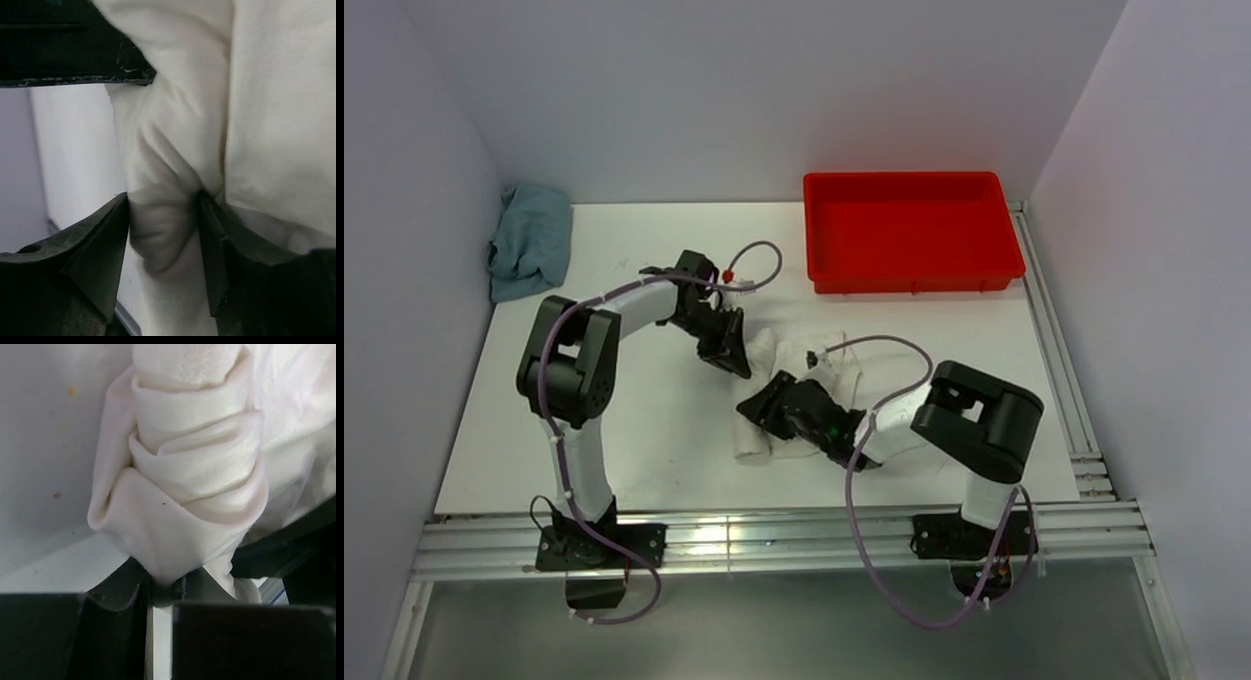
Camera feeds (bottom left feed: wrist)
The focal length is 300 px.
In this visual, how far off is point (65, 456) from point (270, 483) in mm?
148

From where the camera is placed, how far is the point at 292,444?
0.200 metres

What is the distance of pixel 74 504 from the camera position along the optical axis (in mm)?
134

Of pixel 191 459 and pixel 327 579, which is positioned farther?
pixel 327 579

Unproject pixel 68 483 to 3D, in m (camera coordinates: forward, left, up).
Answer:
(0.127, 0.042, 0.012)

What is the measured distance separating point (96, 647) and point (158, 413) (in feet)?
0.263

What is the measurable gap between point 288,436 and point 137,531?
13.4 centimetres

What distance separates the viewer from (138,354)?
99 mm

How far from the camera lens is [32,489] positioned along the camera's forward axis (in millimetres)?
119

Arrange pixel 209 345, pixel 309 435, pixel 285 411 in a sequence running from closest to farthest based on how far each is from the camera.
pixel 209 345 < pixel 285 411 < pixel 309 435

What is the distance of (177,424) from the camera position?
0.101 m

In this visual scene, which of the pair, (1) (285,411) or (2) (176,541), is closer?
(2) (176,541)

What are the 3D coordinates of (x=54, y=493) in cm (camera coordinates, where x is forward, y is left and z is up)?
(12.5, 4.7, 0.8)

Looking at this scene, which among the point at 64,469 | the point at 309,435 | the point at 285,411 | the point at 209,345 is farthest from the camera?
the point at 309,435

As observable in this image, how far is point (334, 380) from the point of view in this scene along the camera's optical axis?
0.622 feet

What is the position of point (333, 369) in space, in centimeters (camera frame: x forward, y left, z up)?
(18.7, -10.9, 9.4)

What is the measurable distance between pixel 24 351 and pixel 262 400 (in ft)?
0.393

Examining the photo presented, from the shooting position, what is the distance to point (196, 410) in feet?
0.325

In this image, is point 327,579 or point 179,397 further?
point 327,579

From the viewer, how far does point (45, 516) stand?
5.06 inches

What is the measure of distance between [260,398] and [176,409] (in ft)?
0.273

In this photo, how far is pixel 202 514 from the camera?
10.9 centimetres
